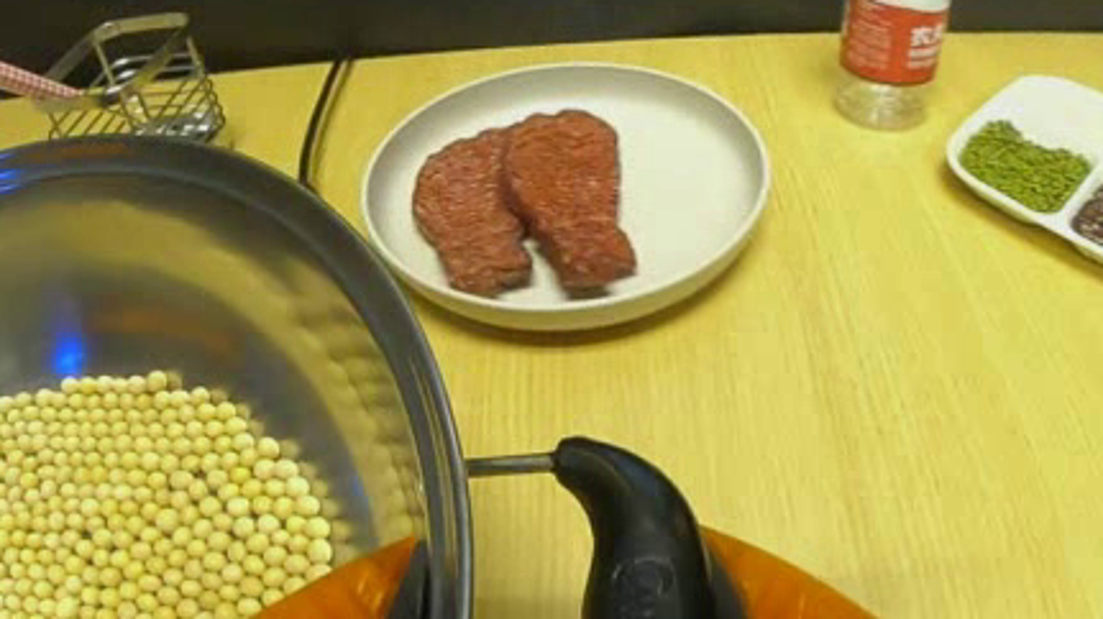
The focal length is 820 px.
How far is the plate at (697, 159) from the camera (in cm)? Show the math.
Physical span ≈ 20.5 cm
Opposite edges: (362, 196), (766, 196)
Apparent span = 766 − 362 = 404 px
Depth = focal length × physical span ÷ apparent span = 820 × 20.5 ÷ 404 = 41.6 cm
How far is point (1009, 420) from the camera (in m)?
0.286
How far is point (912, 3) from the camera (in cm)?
40.2
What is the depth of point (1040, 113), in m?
0.429
